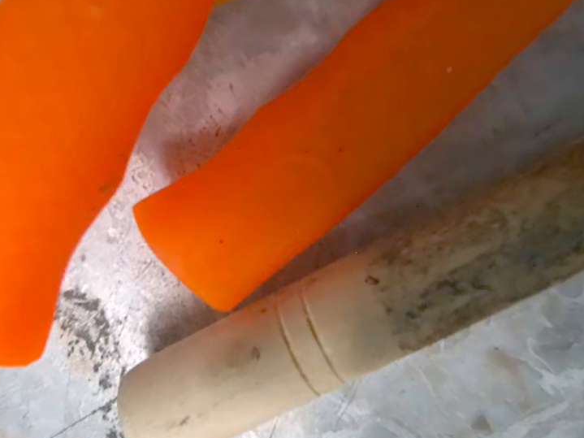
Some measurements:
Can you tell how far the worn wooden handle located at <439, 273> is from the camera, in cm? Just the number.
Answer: 11.1
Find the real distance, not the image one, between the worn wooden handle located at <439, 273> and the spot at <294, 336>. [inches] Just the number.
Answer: 1.2
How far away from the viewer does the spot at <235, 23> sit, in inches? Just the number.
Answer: 4.6
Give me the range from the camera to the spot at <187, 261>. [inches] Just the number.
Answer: 4.4
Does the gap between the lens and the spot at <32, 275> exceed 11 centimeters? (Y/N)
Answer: N
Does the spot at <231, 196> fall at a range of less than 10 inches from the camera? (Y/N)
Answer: Y
